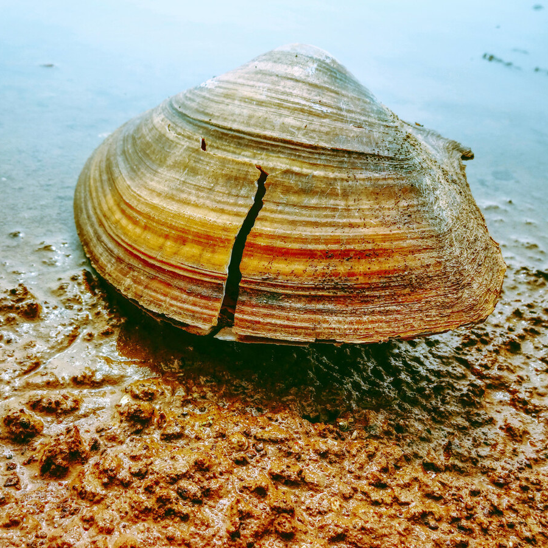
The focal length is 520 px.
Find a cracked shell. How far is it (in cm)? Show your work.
Pixel: (313, 217)
Edge pixels: (80, 179), (498, 246)
Apparent size = sqrt((498 - 80)**2 + (246 - 179)**2) = 423 px
Actual size ~ 13.3 cm
Distance from the camera = focal length * actual size / apparent size = 520 * 13.3 / 423 = 16.3 cm
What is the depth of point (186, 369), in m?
0.162
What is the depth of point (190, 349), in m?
0.167
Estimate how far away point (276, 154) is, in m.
0.166
